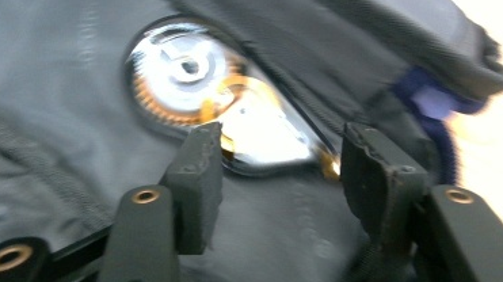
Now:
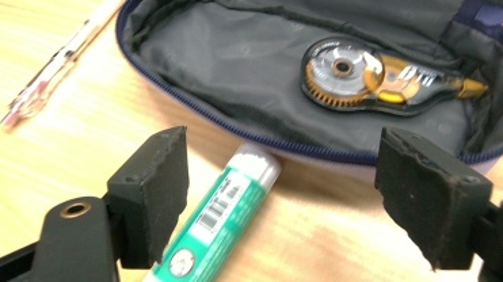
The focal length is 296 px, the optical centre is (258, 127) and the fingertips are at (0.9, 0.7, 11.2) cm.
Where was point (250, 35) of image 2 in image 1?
[102, 22]
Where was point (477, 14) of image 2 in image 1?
[416, 93]
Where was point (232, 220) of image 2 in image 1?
out of view
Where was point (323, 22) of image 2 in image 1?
[217, 23]
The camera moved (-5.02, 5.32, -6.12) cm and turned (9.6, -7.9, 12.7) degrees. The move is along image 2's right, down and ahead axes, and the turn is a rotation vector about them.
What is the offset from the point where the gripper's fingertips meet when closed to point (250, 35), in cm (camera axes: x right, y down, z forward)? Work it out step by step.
Match in image 1: (102, 22)
Lens distortion: small
Corrected for the turn = (102, 22) rotated by (-9.6, 7.9, -12.7) degrees = (143, 108)
Disparity in x = 143 - 250 = -107 px
Pixels from centre = 143 - 258 = -115 px
Depth = (focal length * move right - pixels from centre * move ahead) / disparity = (296 * (-5.02) - (-115) * (-6.12)) / (-107) = (-1485.92 - 703.8) / (-107) = -2189.72 / (-107) = 20.5 cm
Right of the camera = (x - centre x) * depth / focal length = (250 - 258) * 20.5 / 296 = -0.6 cm
Down from the camera = (y - centre y) * depth / focal length = (35 - 127) * 20.5 / 296 = -6.4 cm
From the fingertips = (right, down, depth) - fingertips = (-0.6, -6.4, 20.5) - (0.9, 0.7, 11.2) = (-1.5, -7.1, 9.3) cm
Would closing now pinch that exact spot? no
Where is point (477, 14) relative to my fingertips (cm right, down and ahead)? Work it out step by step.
Match in image 1: (416, 93)
Lens distortion: small
Corrected for the turn = (416, 93) rotated by (-9.6, 7.9, -12.7) degrees = (463, 101)
Disparity in y = 101 - 14 = 87 px
Pixels from centre = 101 - 127 = -26 px
Depth = (focal length * move down - pixels from centre * move ahead) / disparity = (296 * 5.32 - (-26) * (-6.12)) / 87 = (1574.72 - 159.12) / 87 = 1415.6 / 87 = 16.3 cm
Right of the camera: about 12.3 cm
Down from the camera: about -6.3 cm
From the fingertips = (right, down, depth) - fingertips = (12.3, -6.3, 16.3) - (0.9, 0.7, 11.2) = (11.4, -7.0, 5.1) cm
Would closing now pinch that exact spot? no
